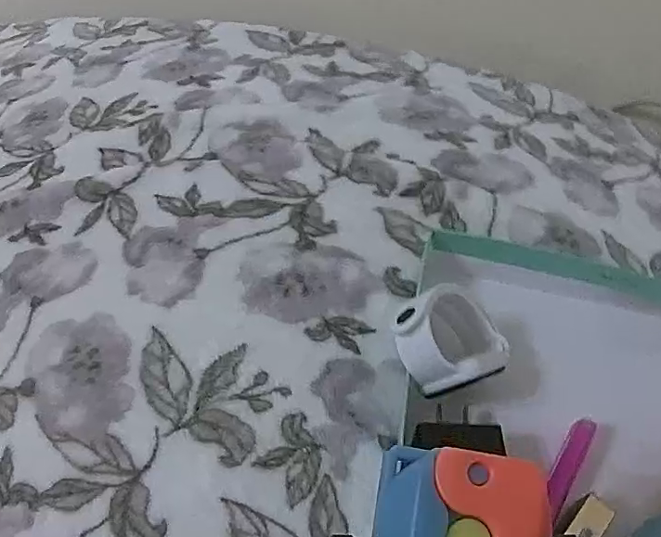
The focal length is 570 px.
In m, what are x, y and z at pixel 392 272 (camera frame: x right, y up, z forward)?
(0.035, -0.002, 0.322)

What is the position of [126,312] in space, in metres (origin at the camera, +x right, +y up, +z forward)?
(-0.112, -0.019, 0.300)

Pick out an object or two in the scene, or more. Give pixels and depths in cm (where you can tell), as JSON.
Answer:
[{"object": "white watch", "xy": [451, 339]}, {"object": "floral cloth", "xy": [33, 326], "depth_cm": 29.3}]

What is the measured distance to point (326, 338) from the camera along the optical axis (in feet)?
0.96

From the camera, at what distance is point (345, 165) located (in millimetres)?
376

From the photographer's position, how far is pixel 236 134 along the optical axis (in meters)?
0.40

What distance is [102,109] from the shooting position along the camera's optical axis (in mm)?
433

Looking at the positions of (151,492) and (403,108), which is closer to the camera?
(151,492)

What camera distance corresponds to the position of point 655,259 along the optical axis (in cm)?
34.7

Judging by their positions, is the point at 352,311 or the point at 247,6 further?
the point at 247,6

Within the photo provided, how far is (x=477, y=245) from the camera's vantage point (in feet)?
1.00

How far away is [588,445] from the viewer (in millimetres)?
241

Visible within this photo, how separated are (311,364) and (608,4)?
414mm

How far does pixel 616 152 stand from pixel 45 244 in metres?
0.43

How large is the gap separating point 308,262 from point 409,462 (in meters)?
0.21

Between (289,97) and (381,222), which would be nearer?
(381,222)

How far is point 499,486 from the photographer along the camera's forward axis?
0.372 feet

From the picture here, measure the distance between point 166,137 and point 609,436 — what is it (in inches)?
13.82
